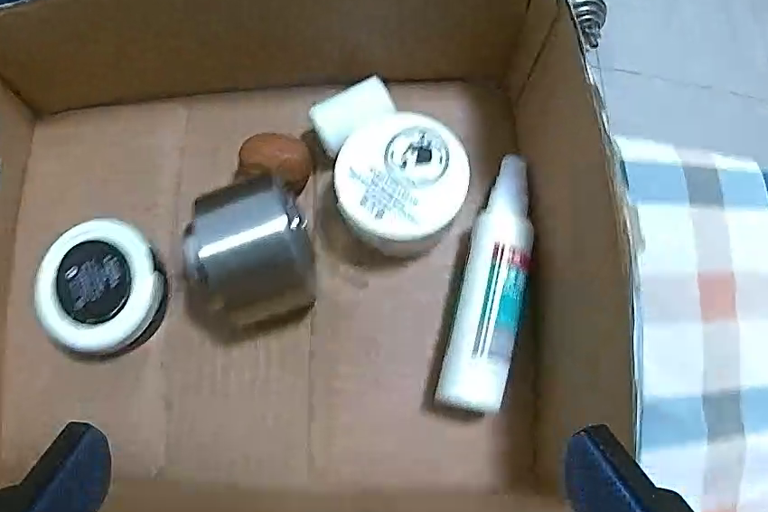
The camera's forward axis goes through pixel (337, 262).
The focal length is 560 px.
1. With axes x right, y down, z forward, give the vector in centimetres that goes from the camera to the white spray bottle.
(7.1, 1.0, 25.2)
